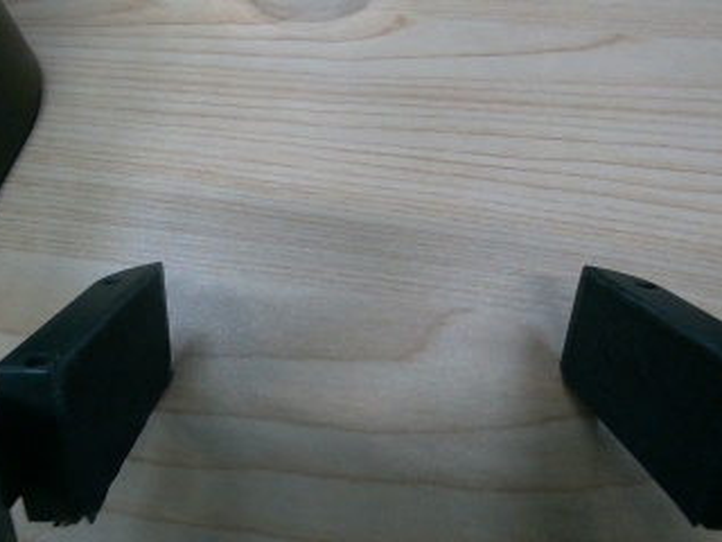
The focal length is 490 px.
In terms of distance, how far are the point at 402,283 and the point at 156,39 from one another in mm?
106

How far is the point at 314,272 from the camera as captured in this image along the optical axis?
0.11 m

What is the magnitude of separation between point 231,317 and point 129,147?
0.06 metres

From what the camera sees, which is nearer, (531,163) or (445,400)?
(445,400)

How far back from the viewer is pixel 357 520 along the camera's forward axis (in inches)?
3.47

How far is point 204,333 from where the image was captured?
0.10 m

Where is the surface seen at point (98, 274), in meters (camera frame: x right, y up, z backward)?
(-0.060, -0.001, -0.106)

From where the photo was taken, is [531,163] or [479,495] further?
[531,163]

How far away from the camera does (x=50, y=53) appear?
13.7 centimetres

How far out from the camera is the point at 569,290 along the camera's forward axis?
0.11m

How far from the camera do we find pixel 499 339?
4.18 inches

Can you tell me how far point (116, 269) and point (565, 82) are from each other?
130 millimetres

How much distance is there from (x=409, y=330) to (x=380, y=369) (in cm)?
1.1

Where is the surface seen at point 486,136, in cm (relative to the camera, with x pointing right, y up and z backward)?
(3.2, 3.5, -13.2)

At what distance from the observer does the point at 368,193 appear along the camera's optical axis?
0.12 m

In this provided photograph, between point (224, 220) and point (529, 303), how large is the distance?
0.236ft

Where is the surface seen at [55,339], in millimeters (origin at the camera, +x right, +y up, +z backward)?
(-41, -9, -62)

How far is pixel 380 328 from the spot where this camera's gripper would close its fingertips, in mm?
10

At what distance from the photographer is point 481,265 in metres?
0.11

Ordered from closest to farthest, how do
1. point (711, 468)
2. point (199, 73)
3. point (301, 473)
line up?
point (711, 468)
point (301, 473)
point (199, 73)

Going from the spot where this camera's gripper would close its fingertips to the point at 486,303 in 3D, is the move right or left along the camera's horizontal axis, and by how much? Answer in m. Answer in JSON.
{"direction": "right", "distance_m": 0.028}

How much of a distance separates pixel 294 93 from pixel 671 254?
0.334 feet

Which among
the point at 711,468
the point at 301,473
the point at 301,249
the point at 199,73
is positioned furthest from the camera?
the point at 199,73

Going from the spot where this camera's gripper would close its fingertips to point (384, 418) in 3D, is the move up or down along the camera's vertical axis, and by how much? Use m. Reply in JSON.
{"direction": "down", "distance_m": 0.020}

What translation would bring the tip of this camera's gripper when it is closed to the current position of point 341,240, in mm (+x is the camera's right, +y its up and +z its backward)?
(-3, 16, -2)

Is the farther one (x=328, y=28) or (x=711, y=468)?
(x=328, y=28)

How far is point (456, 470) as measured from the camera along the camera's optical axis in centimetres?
9.4
